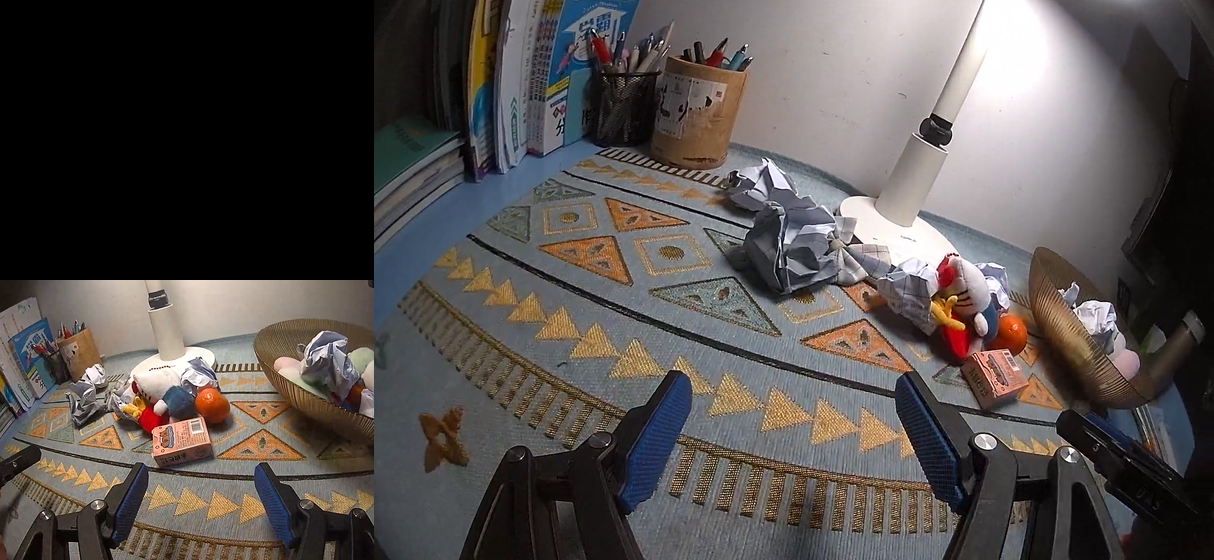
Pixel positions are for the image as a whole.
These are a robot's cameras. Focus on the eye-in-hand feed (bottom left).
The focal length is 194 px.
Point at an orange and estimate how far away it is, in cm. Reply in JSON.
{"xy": [212, 405], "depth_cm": 20.0}
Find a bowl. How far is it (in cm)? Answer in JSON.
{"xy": [289, 341], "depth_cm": 26.3}
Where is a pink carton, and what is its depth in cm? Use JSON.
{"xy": [181, 441], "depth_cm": 18.4}
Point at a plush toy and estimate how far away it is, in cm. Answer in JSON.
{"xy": [160, 391], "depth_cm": 21.3}
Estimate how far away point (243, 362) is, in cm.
32.7
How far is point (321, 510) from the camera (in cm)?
6.5
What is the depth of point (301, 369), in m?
0.158
